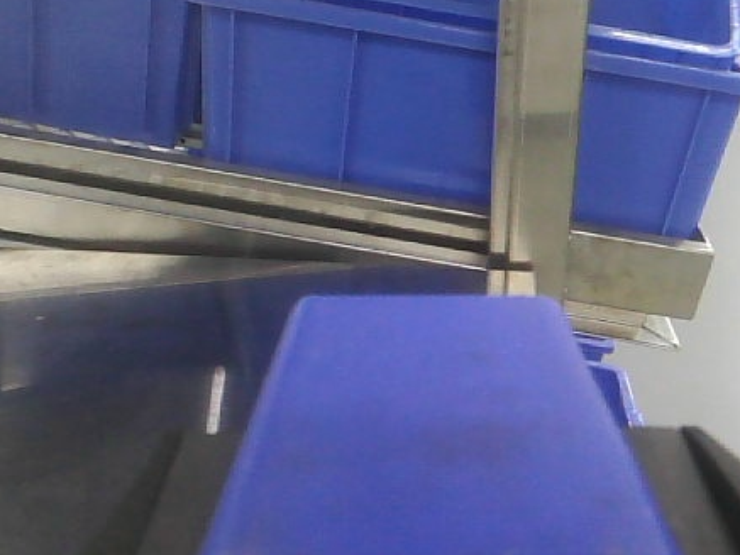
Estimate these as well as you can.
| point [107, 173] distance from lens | 29 inches |
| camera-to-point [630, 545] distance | 3 inches |
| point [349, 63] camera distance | 27 inches |
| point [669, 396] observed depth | 66 inches |
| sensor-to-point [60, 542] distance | 16 inches |
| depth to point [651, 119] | 27 inches |
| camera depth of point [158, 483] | 4 inches |
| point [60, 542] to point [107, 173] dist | 15 inches |
